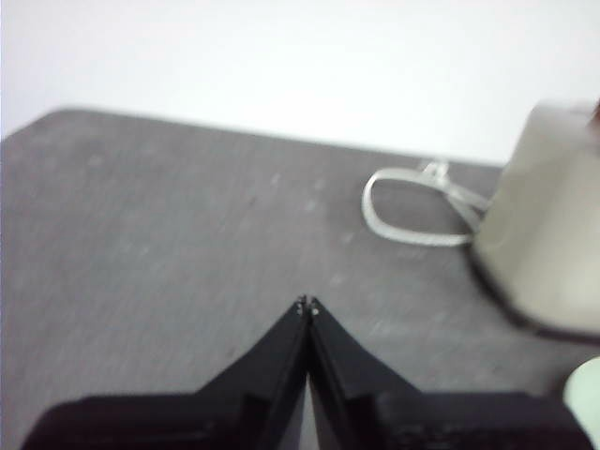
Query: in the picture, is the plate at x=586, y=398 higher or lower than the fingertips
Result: lower
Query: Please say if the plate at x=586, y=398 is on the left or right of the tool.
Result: right
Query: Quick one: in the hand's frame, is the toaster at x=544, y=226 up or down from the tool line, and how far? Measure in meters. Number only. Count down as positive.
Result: 0.059
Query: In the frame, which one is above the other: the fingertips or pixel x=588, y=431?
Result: the fingertips
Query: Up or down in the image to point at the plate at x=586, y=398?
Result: down
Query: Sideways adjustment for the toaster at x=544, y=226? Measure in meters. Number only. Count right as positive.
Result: 0.206
